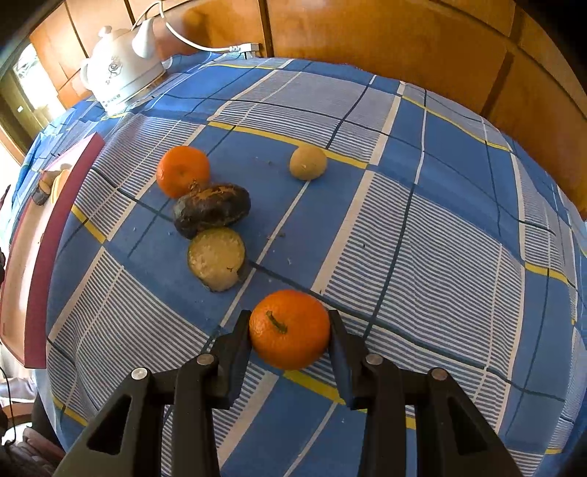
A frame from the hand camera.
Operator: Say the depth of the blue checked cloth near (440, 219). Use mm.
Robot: It's roughly 141mm from the lens.
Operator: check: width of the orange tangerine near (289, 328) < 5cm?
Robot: yep
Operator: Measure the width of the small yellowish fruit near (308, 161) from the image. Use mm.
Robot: That'd be about 27mm.
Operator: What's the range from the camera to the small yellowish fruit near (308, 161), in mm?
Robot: Around 149mm.
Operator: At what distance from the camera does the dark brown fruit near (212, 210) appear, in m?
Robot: About 0.11m from the camera.
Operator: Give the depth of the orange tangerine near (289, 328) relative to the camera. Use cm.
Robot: The camera is 9cm from the orange tangerine near (289, 328).
